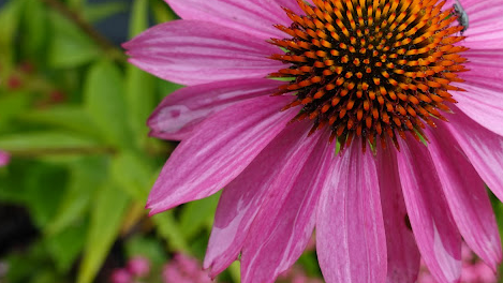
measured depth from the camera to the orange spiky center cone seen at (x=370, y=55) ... 0.104 m
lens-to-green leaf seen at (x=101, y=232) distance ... 0.164 m
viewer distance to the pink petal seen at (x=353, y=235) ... 0.091 m
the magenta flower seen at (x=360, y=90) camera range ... 0.100 m
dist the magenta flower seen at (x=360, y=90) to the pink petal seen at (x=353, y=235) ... 0.027 m
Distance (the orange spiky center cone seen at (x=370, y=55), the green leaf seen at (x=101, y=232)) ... 0.110 m
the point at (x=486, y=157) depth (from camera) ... 0.094 m
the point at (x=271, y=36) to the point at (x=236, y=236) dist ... 0.036 m
